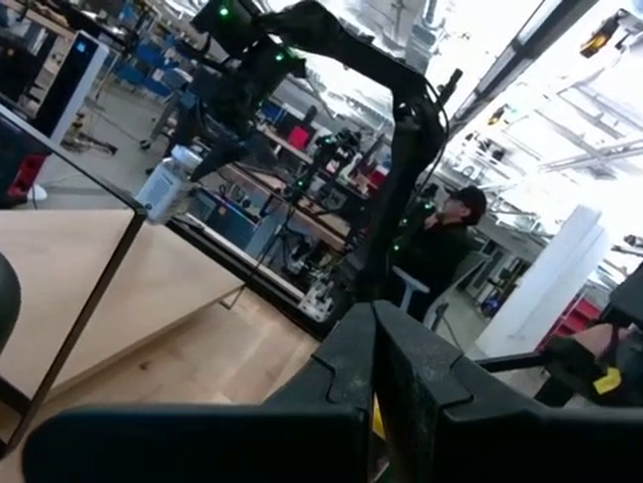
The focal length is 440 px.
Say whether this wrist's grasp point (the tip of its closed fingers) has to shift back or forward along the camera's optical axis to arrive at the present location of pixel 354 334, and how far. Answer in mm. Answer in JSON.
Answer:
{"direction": "back", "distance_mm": 26}

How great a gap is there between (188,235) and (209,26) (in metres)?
0.387

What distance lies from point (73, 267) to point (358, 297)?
0.464 metres

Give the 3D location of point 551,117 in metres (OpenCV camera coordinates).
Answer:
(1.947, -1.050, 3.628)

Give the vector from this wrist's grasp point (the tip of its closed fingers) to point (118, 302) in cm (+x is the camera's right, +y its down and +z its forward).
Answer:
(-20.3, 3.7, 30.2)

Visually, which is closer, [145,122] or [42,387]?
[42,387]

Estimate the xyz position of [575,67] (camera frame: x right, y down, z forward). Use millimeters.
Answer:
(1922, -1313, 3233)

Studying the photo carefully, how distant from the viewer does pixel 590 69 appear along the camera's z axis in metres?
3.148

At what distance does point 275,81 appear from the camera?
0.580m

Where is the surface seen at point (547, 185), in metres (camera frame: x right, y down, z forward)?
(2.009, -0.495, 3.812)

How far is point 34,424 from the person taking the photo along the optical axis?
0.298 meters

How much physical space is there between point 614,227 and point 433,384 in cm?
401.3

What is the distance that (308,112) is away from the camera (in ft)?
12.849

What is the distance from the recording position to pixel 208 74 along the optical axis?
1.772 ft

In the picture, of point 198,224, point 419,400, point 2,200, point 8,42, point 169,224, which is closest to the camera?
point 419,400

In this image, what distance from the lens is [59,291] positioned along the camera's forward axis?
0.372m

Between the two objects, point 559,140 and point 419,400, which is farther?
point 559,140

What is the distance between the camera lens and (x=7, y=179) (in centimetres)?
239.7

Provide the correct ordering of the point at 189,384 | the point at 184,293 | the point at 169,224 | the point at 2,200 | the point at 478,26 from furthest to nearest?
the point at 478,26
the point at 2,200
the point at 169,224
the point at 184,293
the point at 189,384

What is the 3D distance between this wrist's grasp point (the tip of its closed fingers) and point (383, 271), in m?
0.651

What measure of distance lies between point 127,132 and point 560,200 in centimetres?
401.2

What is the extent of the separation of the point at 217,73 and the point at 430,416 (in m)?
0.558

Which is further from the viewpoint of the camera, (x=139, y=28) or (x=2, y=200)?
(x=139, y=28)

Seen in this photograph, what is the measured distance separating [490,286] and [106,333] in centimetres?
400.8

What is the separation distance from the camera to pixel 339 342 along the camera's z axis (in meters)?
0.080

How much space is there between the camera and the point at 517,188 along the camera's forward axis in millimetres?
3900

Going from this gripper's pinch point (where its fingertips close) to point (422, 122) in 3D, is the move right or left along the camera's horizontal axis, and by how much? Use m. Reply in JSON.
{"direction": "right", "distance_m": 0.148}
